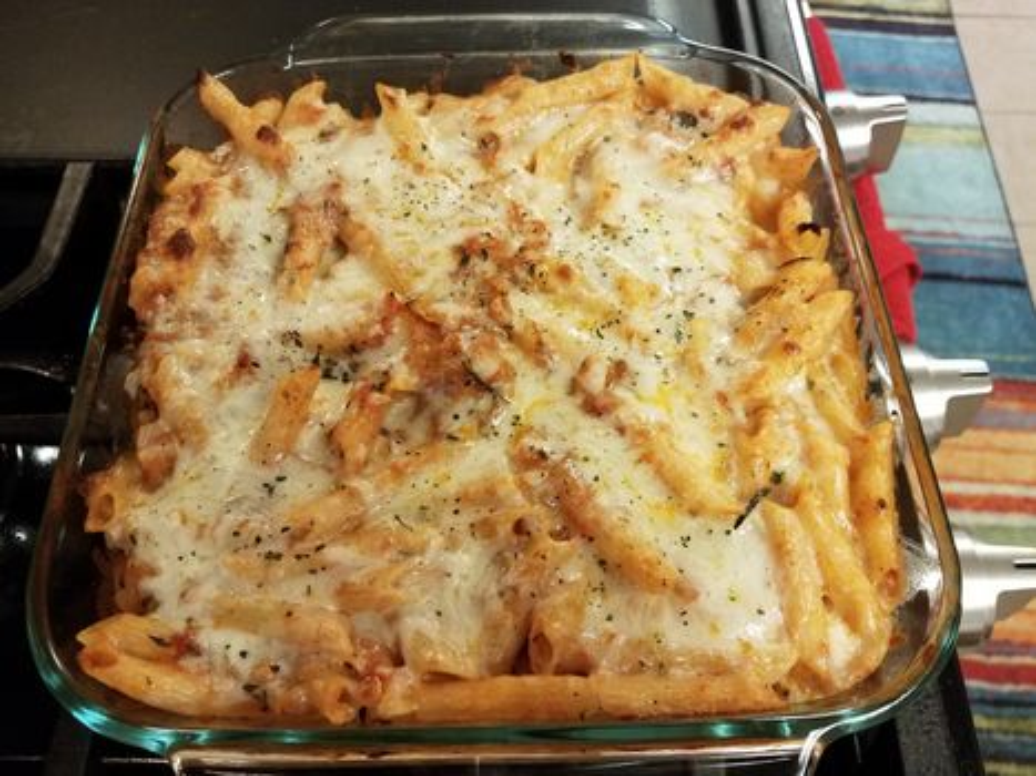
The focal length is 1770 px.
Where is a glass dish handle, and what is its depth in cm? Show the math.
Position in the image: (478, 32)
Edge pixels: (291, 45), (673, 32)
Size in the image = sqrt((673 - 291)^2 + (45 - 32)^2) = 382 px
Real size: about 12.5 cm
Distance = focal length * real size / size in the image = 1770 * 12.5 / 382 = 57.9 cm
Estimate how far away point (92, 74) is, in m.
0.595
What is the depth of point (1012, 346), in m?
0.818
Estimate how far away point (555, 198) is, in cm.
53.3
